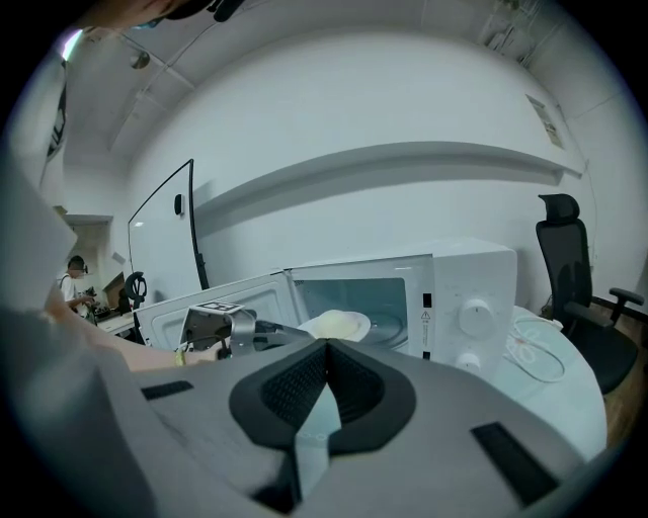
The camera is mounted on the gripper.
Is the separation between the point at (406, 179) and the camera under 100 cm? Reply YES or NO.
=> YES
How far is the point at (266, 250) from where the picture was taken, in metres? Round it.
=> 0.88 m
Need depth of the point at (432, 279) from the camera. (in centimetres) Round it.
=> 18 cm
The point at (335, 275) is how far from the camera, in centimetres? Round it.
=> 30 cm
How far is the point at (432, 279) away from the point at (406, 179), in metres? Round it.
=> 0.73 m
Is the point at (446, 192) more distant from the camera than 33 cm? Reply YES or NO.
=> YES
